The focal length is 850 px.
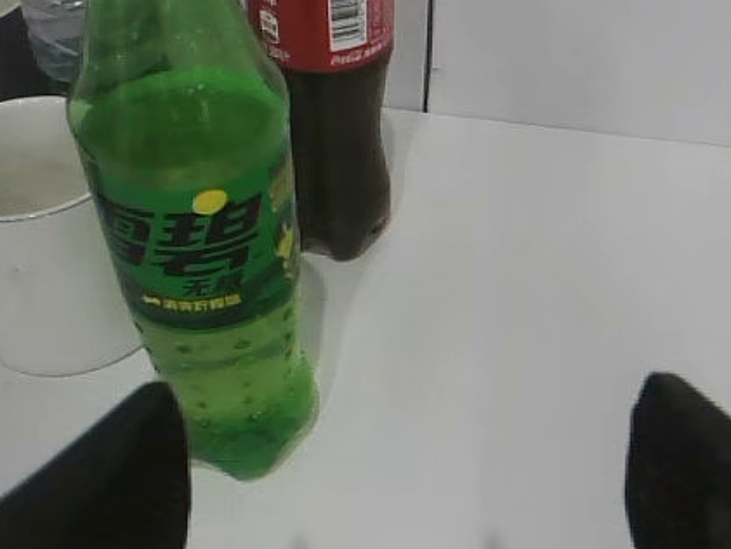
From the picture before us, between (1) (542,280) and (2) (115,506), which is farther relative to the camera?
(1) (542,280)

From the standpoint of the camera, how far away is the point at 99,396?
35.6cm

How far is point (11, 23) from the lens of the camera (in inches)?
16.08

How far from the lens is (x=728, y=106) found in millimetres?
466

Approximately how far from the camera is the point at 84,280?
0.34m

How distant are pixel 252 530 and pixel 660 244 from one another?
0.24 metres

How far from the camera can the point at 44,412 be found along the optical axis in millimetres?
351

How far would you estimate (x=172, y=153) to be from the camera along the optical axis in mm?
223

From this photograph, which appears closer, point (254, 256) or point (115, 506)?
point (115, 506)

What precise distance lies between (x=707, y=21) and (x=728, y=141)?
0.254 feet

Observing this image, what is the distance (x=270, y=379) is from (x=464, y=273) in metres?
0.14

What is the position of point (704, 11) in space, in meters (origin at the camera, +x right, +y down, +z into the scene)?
(0.175, -0.136, 0.432)

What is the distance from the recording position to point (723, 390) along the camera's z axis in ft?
1.18

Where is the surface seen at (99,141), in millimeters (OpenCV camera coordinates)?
(-67, -34, 223)

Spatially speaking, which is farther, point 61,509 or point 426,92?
point 426,92

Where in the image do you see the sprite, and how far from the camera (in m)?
(202, 231), 0.240 m

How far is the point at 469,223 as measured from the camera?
1.430ft

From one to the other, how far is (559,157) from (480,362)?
16.0cm
